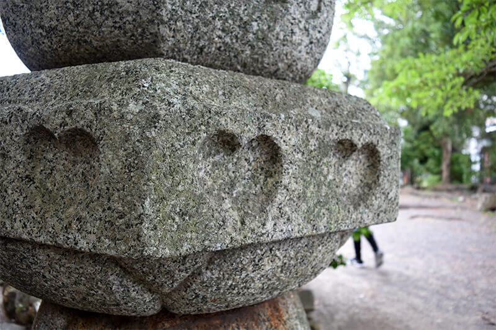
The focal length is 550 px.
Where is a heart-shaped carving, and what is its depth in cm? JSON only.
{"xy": [59, 170], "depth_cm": 86.0}
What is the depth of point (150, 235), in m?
0.817
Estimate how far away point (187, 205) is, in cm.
83.1
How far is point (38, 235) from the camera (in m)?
0.853
